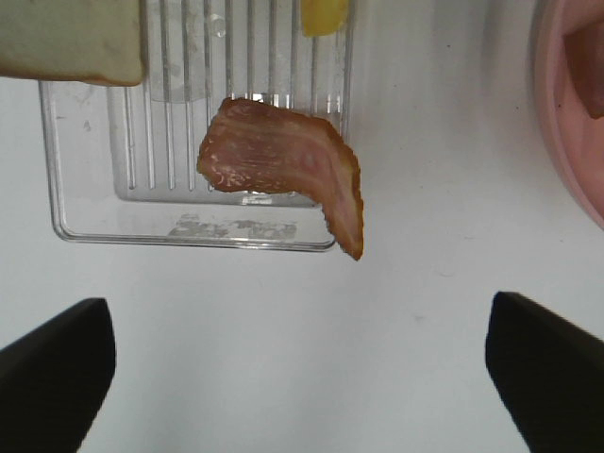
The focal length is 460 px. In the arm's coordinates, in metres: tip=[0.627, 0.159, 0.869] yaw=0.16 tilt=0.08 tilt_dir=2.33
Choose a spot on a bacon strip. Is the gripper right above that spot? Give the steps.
Bacon strip: pixel (284, 165)
Spot straight below the gripper: (307, 196)
Error right in the image ≈ -0.013 m
Error up in the image ≈ 0.015 m
Image right, in the arm's axes = (cos(yaw), sin(yaw)) = (cos(0.16), sin(0.16)) = (0.987, 0.159)
Image up, in the arm's axes = (-sin(yaw), cos(yaw)) = (-0.159, 0.987)
Move = error right × image right + error up × image up = -0.013 × (0.987, 0.159) + 0.015 × (-0.159, 0.987) = (-0.015, 0.013) m
Target = tip + move = (0.627, 0.159) + (-0.015, 0.013) = (0.612, 0.172) m
Length of the move = √((-0.015)² + 0.013²) = 0.01985 m
Lined up (within 0.02 m)? 0.01985 < 0.02, so yes
